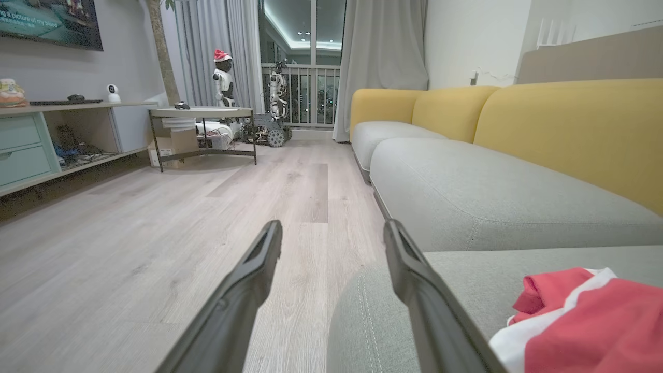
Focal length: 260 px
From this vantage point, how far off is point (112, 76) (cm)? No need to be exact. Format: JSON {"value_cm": 212}
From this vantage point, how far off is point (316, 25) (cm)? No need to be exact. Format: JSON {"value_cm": 358}
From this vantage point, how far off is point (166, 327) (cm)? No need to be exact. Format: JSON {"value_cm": 67}
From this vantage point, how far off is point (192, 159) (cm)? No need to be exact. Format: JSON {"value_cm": 240}
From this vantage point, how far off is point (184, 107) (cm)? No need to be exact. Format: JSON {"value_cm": 217}
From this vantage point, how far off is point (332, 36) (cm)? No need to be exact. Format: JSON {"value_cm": 361}
